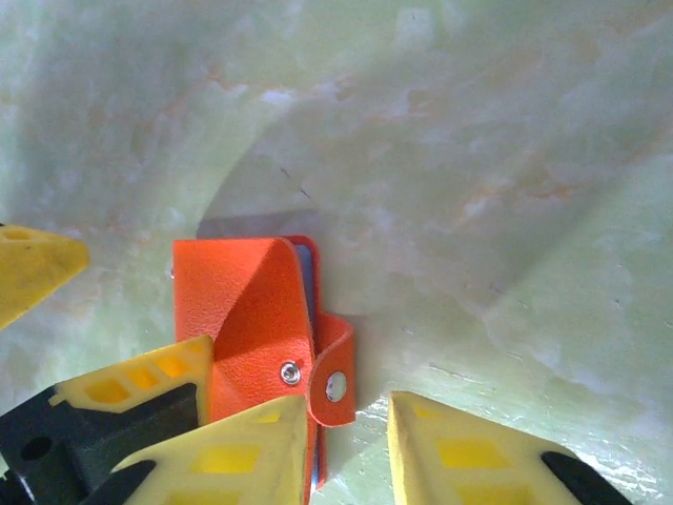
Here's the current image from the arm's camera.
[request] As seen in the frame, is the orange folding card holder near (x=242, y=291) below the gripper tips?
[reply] No.
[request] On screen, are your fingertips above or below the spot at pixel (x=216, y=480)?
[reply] In the camera image, the fingertips are above the spot at pixel (x=216, y=480).
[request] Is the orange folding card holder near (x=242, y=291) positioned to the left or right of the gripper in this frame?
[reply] Left.
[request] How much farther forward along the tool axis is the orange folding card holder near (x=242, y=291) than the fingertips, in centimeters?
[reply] Around 6.8 centimeters forward.
